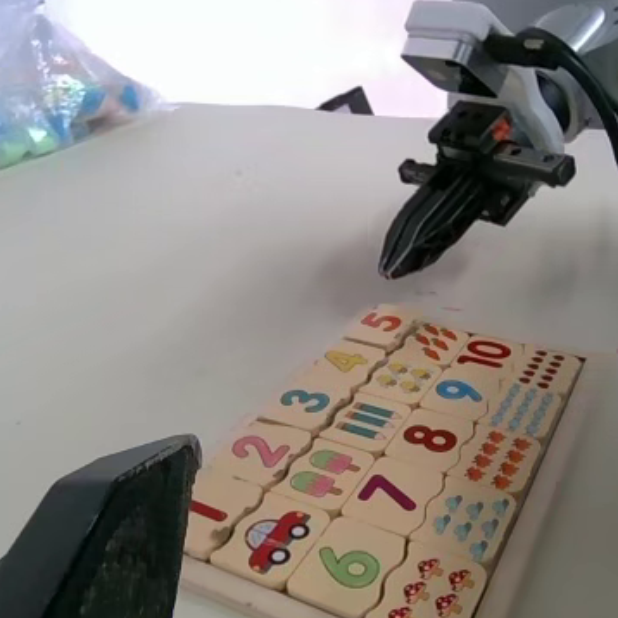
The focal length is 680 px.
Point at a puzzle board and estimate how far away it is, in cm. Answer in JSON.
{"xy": [370, 515], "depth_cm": 23.5}
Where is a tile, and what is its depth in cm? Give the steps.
Position in the image: (354, 556)
Edges: (315, 548), (382, 587)
Span in the image = sqrt((382 - 315)^2 + (587 - 548)^2) = 78 px
True span: about 2.6 cm
Depth = focal length * true span / span in the image = 680 * 2.6 / 78 = 22.7 cm
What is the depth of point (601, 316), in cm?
36.9
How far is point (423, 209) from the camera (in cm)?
36.5
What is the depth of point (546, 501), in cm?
24.5
